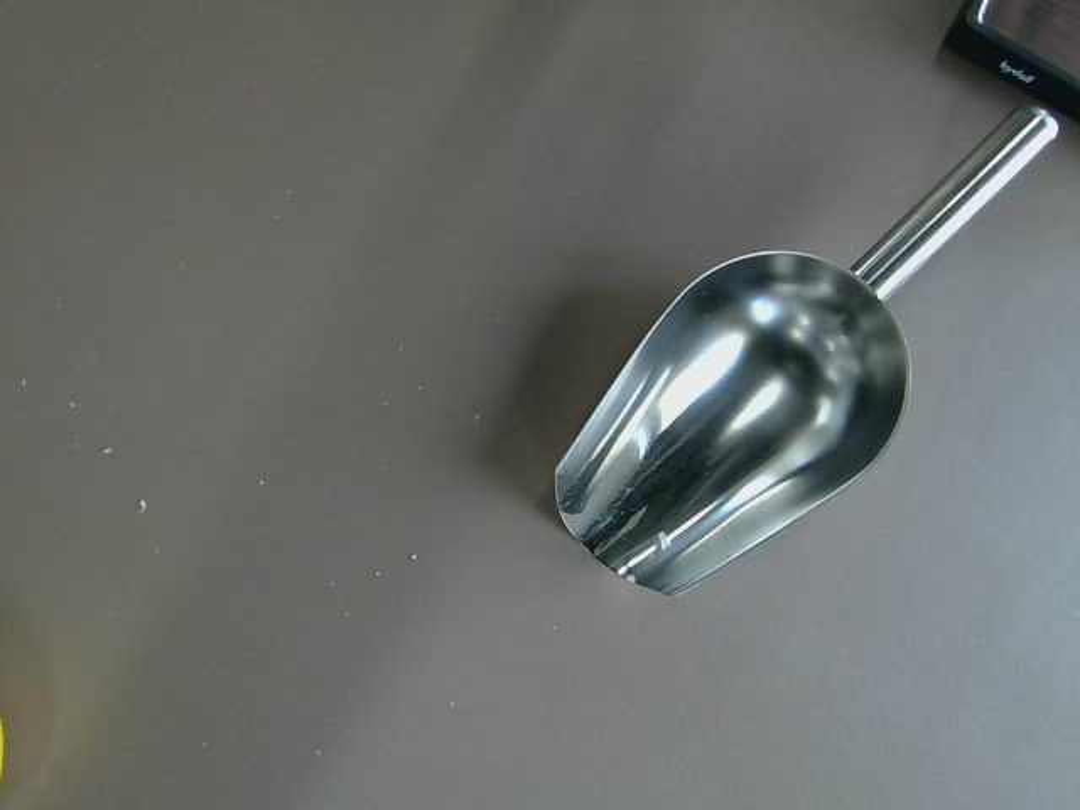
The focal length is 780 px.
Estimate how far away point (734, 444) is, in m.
0.32
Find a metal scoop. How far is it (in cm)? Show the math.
Position in the image: (763, 392)
Edges: (597, 556), (1042, 111)
Size in the image = √((1042 - 597)² + (556 - 111)²) = 629 px
Actual size ≈ 23.8 cm
Distance from the camera = focal length · actual size / size in the image = 780 · 23.8 / 629 = 29.5 cm
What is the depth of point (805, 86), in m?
0.35
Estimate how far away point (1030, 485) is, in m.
0.34
